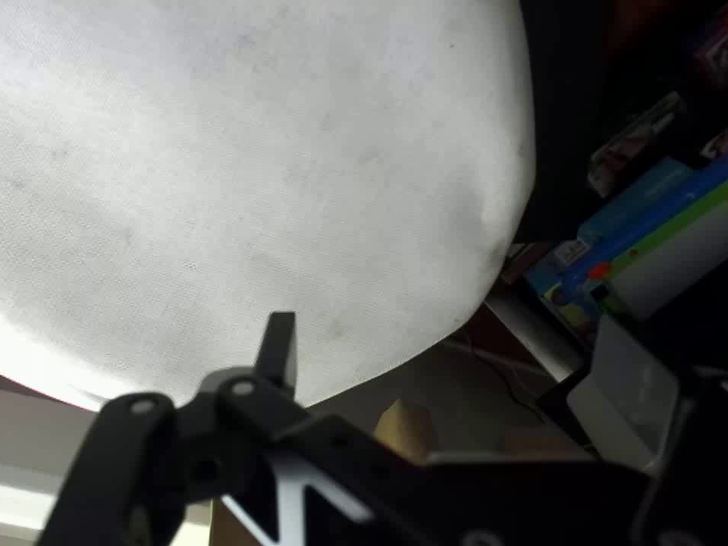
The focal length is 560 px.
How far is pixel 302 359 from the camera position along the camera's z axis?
36.2 cm

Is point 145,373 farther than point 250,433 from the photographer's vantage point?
Yes

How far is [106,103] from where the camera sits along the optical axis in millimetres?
265

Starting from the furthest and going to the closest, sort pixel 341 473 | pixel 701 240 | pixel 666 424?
1. pixel 701 240
2. pixel 666 424
3. pixel 341 473

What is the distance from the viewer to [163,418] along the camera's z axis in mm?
101

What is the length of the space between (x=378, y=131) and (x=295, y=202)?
6.1 cm

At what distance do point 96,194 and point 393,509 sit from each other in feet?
0.872

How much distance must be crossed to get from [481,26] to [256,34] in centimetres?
11.5

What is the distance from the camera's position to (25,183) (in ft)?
0.896

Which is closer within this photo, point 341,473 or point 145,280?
point 341,473

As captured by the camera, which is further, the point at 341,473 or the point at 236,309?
the point at 236,309

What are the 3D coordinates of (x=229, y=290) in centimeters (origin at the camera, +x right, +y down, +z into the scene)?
(-8.1, 1.1, 33.2)

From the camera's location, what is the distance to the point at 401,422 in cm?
58.9

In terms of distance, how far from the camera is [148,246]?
307mm

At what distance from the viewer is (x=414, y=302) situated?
361mm

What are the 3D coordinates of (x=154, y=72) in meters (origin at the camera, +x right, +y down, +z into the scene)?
(-0.101, -0.097, 0.264)

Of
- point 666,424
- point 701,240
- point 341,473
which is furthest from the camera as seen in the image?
point 701,240

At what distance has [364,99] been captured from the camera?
0.296 m

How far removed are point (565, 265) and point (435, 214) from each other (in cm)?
64.4

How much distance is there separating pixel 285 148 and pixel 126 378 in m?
0.172

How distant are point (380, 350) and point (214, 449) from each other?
0.263 meters

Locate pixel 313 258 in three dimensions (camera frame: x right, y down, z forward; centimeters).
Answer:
(-3.1, -0.8, 33.6)

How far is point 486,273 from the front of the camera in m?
0.364
